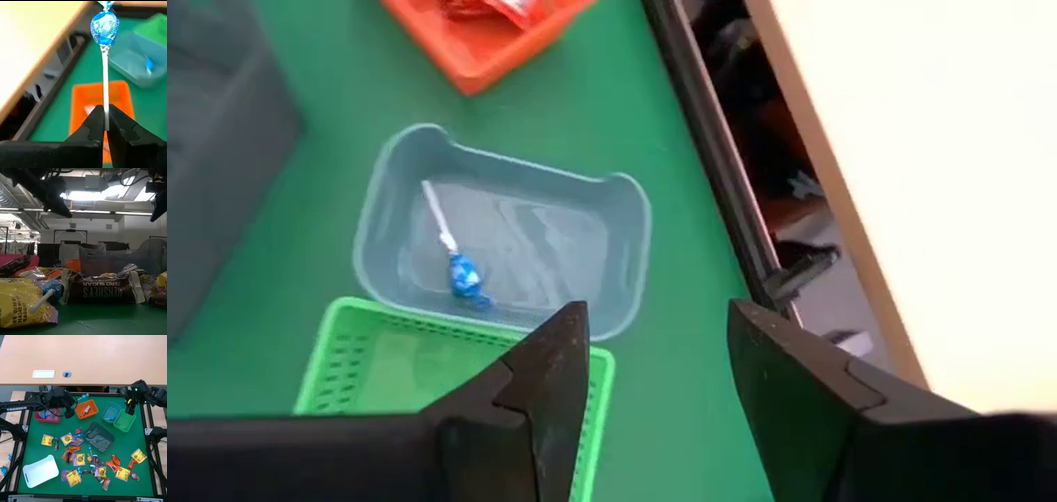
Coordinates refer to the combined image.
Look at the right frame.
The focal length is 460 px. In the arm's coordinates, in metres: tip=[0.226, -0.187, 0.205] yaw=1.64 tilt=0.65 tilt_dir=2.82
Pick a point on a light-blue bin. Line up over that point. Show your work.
Light-blue bin: pixel (504, 229)
Spot straight below the gripper: (540, 347)
Offset right in the picture ≈ -0.029 m
Offset up in the picture ≈ 0.078 m
Picture right, in the arm's axes = (cos(yaw), sin(yaw)) = (cos(1.64), sin(1.64)) = (-0.069, 0.998)
Picture up, in the arm's axes = (-sin(yaw), cos(yaw)) = (-0.998, -0.069)
Move = offset right · picture right + offset up · picture up = -0.029 · (-0.069, 0.998) + 0.078 · (-0.998, -0.069) = (-0.076, -0.034) m
Goal = tip + move = (0.226, -0.187) + (-0.076, -0.034) = (0.150, -0.221) m
Length of the move = √((-0.076)² + (-0.034)²) = 0.083 m
Lined up to begin with (within 0.02 m)? 0.083 ≥ 0.02, so no
